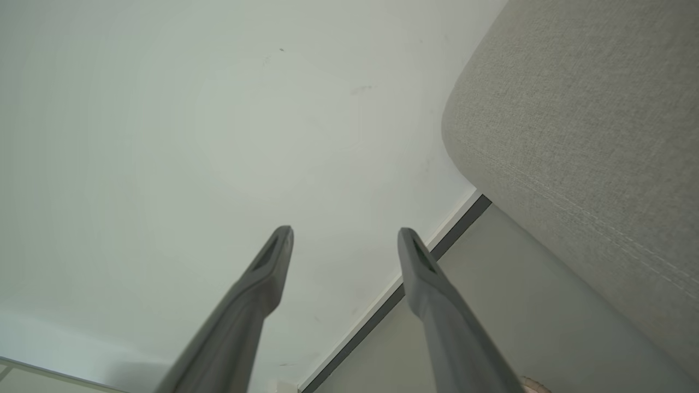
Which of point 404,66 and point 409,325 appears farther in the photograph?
point 409,325

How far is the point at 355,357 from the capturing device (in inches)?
36.50

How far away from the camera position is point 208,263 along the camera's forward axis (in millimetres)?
722

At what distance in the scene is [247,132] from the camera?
559mm

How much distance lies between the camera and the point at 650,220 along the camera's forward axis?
14.9cm

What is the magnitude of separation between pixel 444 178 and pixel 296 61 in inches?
16.35

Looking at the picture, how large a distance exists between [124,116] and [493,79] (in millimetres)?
660

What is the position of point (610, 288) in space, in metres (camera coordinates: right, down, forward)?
(0.197, 0.054, 0.194)

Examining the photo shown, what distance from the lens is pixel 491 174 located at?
312 mm

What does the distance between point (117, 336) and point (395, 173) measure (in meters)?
1.017

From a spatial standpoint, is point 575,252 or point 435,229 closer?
point 575,252

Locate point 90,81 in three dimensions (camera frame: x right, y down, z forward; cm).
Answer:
(-49.7, -26.0, 48.6)

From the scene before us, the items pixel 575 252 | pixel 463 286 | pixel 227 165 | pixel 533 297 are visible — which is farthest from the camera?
pixel 463 286

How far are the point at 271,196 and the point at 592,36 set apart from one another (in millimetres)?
586

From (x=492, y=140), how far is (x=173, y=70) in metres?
0.560

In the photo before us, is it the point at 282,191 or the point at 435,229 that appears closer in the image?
the point at 282,191

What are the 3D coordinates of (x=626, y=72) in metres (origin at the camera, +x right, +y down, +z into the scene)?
(0.190, -0.099, 0.172)

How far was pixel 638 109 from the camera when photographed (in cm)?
16.1

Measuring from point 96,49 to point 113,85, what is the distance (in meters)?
0.063

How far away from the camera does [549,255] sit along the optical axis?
0.518m

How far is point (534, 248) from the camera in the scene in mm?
548

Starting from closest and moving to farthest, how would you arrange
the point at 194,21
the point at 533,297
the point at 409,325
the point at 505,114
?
the point at 505,114 → the point at 194,21 → the point at 533,297 → the point at 409,325

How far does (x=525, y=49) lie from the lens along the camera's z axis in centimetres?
27.2
